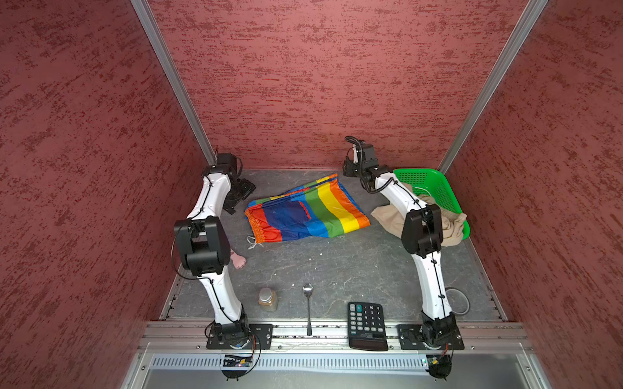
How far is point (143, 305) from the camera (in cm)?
75.8
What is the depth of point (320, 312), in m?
0.802
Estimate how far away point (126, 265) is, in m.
0.684
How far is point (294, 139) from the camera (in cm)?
111.7
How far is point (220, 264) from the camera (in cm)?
53.6
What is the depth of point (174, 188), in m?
0.914
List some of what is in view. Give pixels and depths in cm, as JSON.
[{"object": "black calculator", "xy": [367, 327], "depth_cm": 75.5}, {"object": "aluminium front rail", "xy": [169, 337], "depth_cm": 76.2}, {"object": "metal spoon", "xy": [308, 288], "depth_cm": 84.4}, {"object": "small amber glass jar", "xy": [268, 299], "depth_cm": 72.3}]
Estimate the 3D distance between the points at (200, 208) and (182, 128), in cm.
59.2
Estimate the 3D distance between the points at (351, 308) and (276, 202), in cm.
51.8
